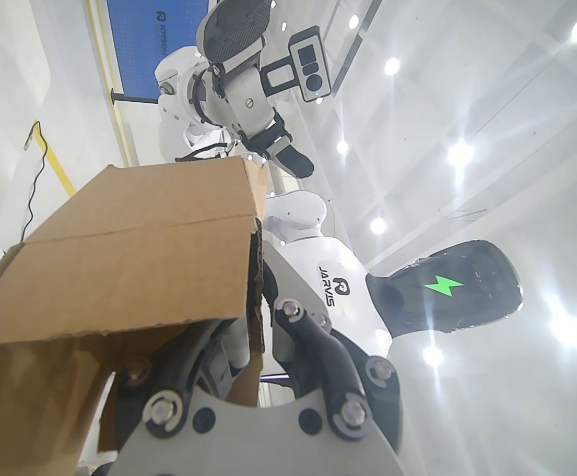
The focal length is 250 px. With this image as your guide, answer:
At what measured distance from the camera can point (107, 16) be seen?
2.02 m

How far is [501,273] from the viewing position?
1.513 feet

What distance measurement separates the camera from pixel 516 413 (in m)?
2.89

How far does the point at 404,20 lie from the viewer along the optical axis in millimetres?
4226

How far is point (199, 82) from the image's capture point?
285 millimetres

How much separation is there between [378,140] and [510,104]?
6.366 ft

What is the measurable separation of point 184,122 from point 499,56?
4648mm

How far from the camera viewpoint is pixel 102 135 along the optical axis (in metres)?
2.31

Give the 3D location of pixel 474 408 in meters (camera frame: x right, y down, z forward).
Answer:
(2.444, 2.230, 3.271)

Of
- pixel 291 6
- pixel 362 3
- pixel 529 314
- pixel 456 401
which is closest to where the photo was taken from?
pixel 529 314

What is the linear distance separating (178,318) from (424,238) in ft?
15.15

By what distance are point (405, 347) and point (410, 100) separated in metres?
4.00

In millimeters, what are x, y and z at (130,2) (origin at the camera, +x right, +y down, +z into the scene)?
(-1399, -2124, 1987)

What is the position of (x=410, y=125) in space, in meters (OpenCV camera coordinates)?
(2.018, -1.870, 4.354)

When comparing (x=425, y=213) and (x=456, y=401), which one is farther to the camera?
(x=425, y=213)

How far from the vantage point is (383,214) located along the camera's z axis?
15.721 feet

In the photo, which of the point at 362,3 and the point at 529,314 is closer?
the point at 529,314

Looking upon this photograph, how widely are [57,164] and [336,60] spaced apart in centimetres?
563.3

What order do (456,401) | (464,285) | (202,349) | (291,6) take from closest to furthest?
1. (202,349)
2. (464,285)
3. (456,401)
4. (291,6)

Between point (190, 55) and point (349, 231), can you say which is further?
point (349, 231)

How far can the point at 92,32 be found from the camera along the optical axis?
1967mm

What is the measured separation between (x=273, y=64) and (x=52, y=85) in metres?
2.04

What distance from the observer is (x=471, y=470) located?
10.463ft
